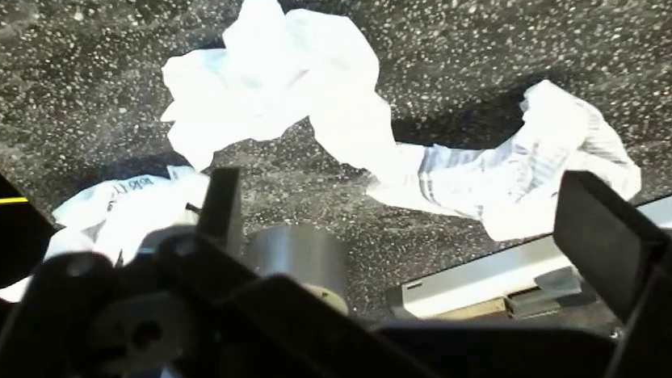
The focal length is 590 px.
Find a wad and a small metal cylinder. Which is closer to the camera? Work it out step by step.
Wad: at (269, 79), depth ~ 31.7 cm
Small metal cylinder: at (299, 261), depth ~ 44.0 cm
Compare the depths: 31.7 < 44.0
Answer: wad
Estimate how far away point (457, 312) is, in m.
0.47
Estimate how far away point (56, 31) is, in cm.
32.5
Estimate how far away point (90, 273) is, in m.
0.10
